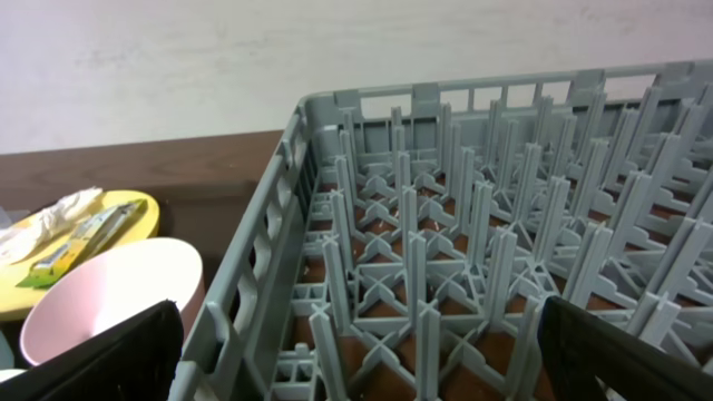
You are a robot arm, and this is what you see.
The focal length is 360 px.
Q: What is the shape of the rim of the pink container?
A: Rounded
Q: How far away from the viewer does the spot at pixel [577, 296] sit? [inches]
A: roughly 9.3 in
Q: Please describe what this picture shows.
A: A grey plastic rack with rows of upright pegs stands on a dark brown surface against a pale wall, with a pink cup or bowl and a yellow plate holding a crumpled white item and a green and yellow packet to its left.
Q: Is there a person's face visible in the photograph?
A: No, there is not.
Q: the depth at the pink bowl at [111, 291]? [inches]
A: roughly 11.7 in
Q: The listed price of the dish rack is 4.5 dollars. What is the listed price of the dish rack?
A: The listed price of the dish rack is 4.5 dollars.
